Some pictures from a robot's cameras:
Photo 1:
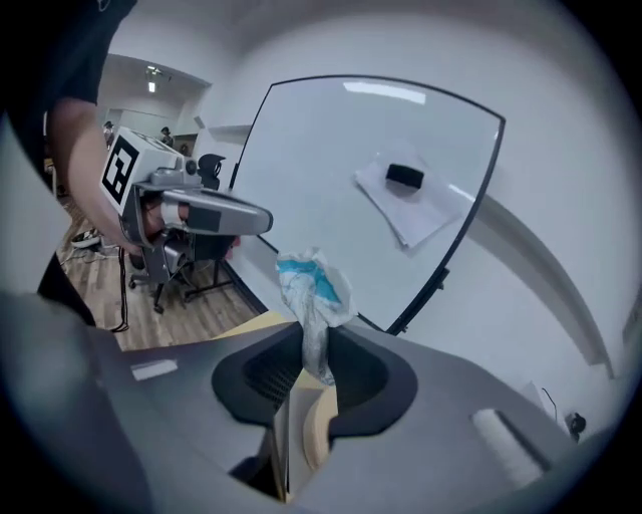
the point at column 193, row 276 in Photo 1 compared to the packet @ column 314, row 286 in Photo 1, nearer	the packet @ column 314, row 286 in Photo 1
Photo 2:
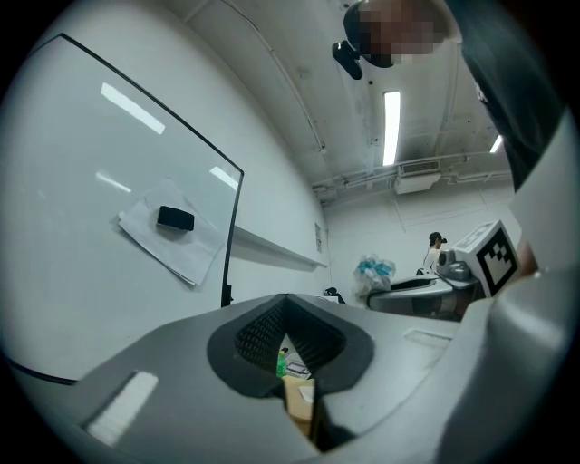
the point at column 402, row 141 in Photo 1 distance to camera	40.3 cm
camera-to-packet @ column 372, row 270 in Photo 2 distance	16.2 cm
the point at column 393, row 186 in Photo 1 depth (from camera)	44.7 cm
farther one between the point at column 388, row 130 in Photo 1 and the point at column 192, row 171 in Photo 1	the point at column 388, row 130 in Photo 1
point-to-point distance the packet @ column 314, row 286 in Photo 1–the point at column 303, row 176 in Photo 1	63.4 cm
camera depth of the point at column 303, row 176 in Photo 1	61.7 cm
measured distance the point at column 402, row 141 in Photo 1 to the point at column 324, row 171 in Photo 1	31.0 cm
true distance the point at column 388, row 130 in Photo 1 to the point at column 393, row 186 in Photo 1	21.4 cm
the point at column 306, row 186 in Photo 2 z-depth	259.5 cm
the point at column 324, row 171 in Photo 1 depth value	56.4 cm
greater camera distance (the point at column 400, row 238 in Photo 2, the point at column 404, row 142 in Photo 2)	the point at column 400, row 238 in Photo 2
